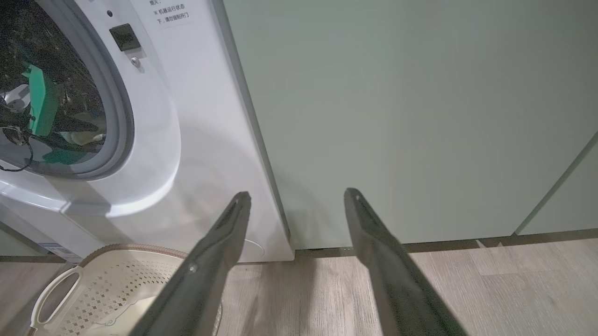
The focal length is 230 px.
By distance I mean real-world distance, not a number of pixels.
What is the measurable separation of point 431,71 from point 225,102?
210 millimetres

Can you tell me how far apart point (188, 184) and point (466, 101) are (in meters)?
0.367

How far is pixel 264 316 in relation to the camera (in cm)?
45.4

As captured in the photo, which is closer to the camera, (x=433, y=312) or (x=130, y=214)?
(x=433, y=312)

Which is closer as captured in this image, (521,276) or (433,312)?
(433,312)

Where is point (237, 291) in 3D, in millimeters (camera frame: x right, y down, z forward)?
(-130, 274, 498)

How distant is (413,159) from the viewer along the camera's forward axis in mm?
294

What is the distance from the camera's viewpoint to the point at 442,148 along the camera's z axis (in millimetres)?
282

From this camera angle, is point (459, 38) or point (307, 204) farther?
point (307, 204)

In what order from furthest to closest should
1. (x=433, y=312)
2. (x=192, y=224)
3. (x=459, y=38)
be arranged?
(x=192, y=224), (x=459, y=38), (x=433, y=312)

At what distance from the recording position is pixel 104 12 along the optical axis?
0.202 metres

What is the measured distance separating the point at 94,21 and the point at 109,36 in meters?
0.016

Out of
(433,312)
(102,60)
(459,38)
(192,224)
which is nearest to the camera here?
(433,312)

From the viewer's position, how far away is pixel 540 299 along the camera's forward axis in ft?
1.332

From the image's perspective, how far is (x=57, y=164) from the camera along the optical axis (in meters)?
0.356

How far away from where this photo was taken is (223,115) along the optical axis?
0.254 meters

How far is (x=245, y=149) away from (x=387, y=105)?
174 mm

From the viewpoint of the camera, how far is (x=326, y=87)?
0.755ft

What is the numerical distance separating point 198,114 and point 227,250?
0.214 m

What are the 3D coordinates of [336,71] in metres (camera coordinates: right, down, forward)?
(0.038, -0.093, 0.219)

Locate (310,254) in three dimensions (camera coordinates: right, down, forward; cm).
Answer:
(3.2, 20.6, 54.0)

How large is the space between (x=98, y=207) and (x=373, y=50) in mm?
506

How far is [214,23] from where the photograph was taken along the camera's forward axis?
0.634 feet
